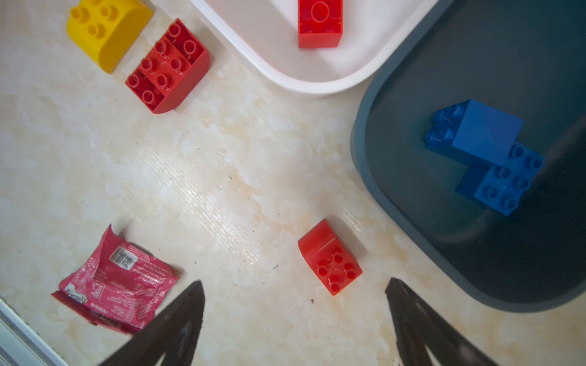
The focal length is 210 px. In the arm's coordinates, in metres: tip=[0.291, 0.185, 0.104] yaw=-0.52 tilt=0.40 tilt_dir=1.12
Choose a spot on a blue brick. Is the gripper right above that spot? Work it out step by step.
Blue brick: at (473, 134)
Going straight down, the gripper lands at: (296, 227)
Gap right in the picture ≈ 0.120 m
Gap up in the picture ≈ 0.074 m
Picture right, in the arm's axes = (cos(yaw), sin(yaw)) = (cos(-0.52), sin(-0.52)) = (0.868, -0.497)
Picture up, in the arm's axes = (-sin(yaw), cos(yaw)) = (0.497, 0.868)
Move = gap right · picture right + gap up · picture up = 0.120 · (0.868, -0.497) + 0.074 · (0.497, 0.868) = (0.141, 0.005) m
Goal = tip + move = (0.291, 0.185) + (0.141, 0.005) = (0.432, 0.190) m
Distance to move = √(0.141² + 0.005²) = 0.141 m
Lined up (within 0.02 m)? 0.141 ≥ 0.02, so no
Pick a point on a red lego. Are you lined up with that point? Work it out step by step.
Red lego: at (174, 66)
Going straight down, the gripper lands at: (296, 227)
Gap right in the picture ≈ -0.095 m
Gap up in the picture ≈ 0.125 m
Picture right, in the arm's axes = (cos(yaw), sin(yaw)) = (cos(-0.52), sin(-0.52)) = (0.868, -0.497)
Picture up, in the arm's axes = (-sin(yaw), cos(yaw)) = (0.497, 0.868)
Move = gap right · picture right + gap up · picture up = -0.095 · (0.868, -0.497) + 0.125 · (0.497, 0.868) = (-0.020, 0.156) m
Goal = tip + move = (0.291, 0.185) + (-0.020, 0.156) = (0.271, 0.341) m
Distance to move = √((-0.020)² + 0.156²) = 0.157 m
Lined up (within 0.02 m)? 0.157 ≥ 0.02, so no
